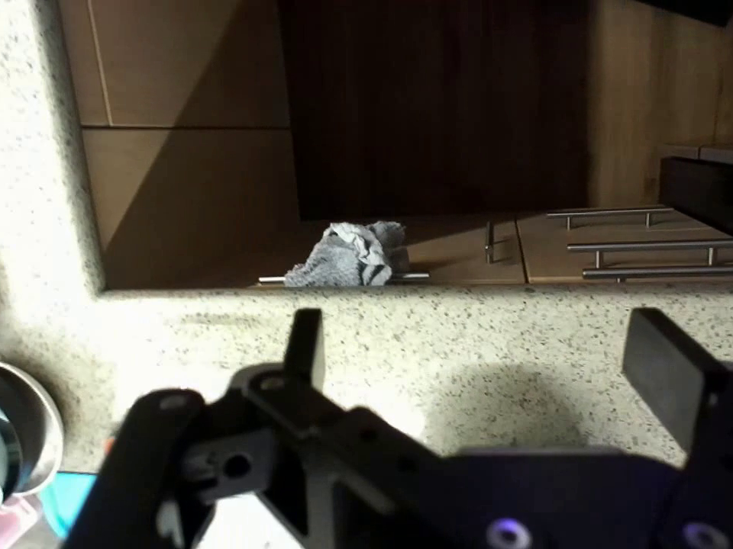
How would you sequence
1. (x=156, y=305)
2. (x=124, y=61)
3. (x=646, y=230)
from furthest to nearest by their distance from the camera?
1. (x=646, y=230)
2. (x=124, y=61)
3. (x=156, y=305)

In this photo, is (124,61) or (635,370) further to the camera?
(124,61)

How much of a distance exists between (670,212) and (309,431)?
3.836ft

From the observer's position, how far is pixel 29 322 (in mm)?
652

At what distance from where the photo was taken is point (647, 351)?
14.7cm

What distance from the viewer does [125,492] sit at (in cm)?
8.5

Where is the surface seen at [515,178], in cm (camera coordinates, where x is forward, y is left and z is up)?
(132.0, -35.3, 22.7)

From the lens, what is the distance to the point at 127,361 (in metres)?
0.63

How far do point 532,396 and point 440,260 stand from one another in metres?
0.31

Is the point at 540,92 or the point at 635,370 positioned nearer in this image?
the point at 635,370

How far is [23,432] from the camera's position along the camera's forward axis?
1.978 ft

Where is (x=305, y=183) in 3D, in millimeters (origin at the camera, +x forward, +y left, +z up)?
(1402, 151, 228)

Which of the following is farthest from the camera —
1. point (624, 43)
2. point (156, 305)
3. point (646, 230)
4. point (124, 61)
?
point (624, 43)

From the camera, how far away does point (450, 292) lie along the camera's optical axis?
538mm

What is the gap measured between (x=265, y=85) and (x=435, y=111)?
0.40 m

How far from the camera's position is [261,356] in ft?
1.96

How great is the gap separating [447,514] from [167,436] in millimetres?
52

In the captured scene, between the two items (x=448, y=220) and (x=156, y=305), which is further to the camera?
(x=448, y=220)

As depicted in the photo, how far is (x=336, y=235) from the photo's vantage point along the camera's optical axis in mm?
675

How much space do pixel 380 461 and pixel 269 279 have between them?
55.9cm

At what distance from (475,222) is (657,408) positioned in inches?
41.43

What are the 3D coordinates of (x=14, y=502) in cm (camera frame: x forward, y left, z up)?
(70.3, 43.7, -28.4)

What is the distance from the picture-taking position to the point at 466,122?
130.8 cm
